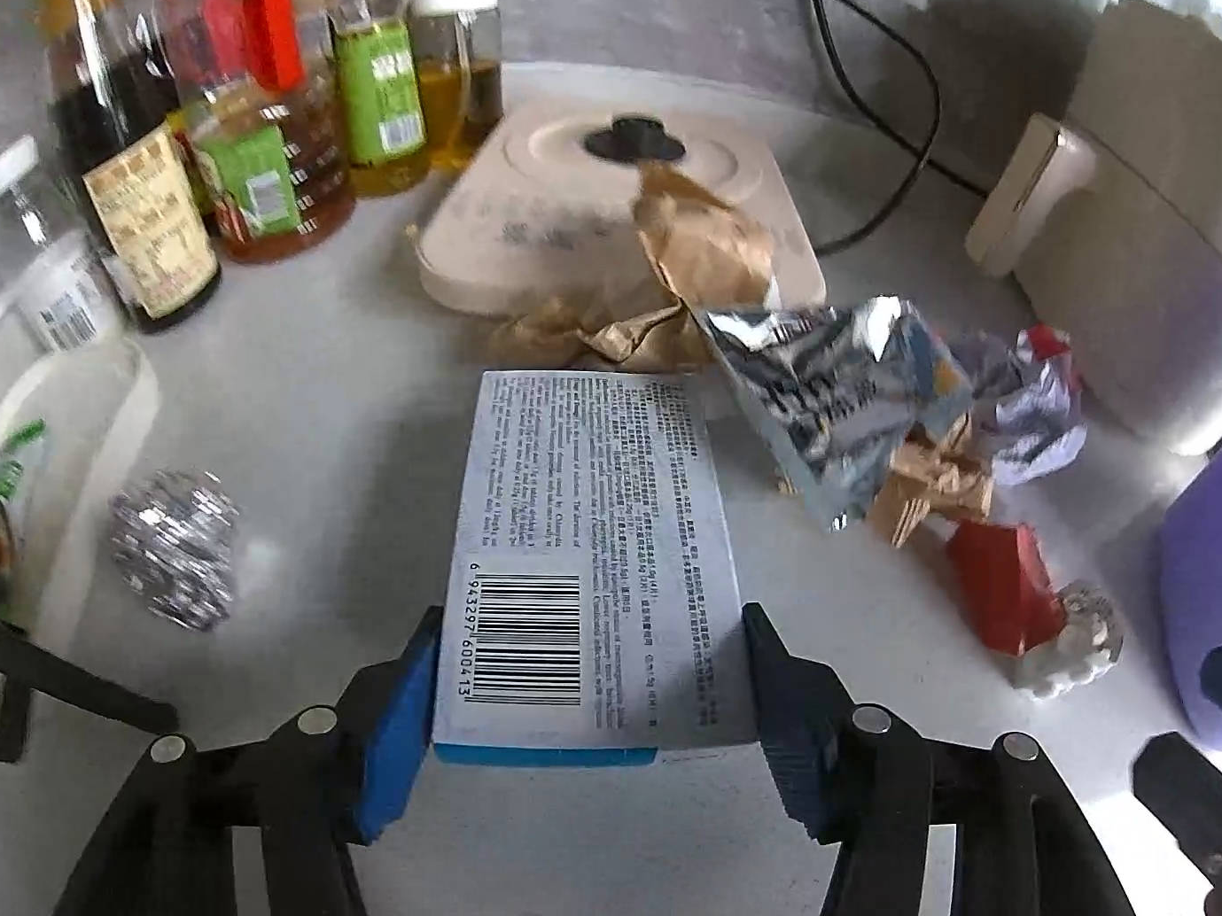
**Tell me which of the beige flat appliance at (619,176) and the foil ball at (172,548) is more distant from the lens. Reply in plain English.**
That's the beige flat appliance.

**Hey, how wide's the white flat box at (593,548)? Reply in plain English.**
About 0.062 metres across.

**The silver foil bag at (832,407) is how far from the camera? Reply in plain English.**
It's 0.133 metres away.

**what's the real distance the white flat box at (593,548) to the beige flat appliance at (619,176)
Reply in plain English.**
Approximately 0.209 metres.

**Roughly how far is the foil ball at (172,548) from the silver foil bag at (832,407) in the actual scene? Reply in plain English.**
The distance is about 0.182 metres.

